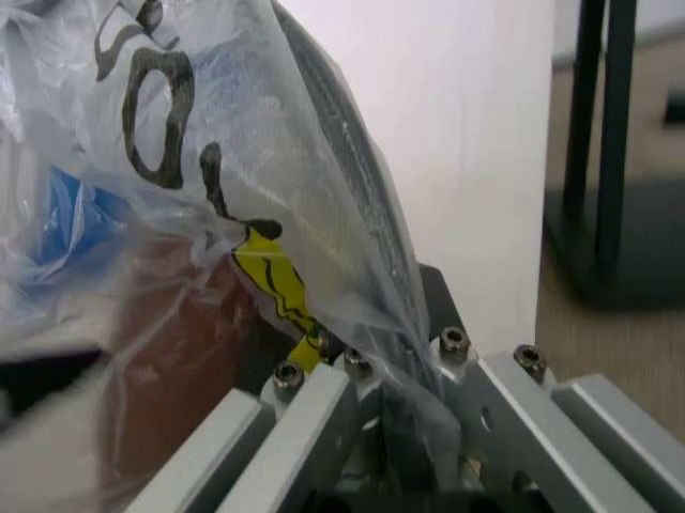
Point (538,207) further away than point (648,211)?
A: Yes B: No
B: No

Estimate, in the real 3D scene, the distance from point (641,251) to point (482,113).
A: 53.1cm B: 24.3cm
A: 53.1cm

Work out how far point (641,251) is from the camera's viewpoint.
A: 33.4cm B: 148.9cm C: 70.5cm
C: 70.5cm

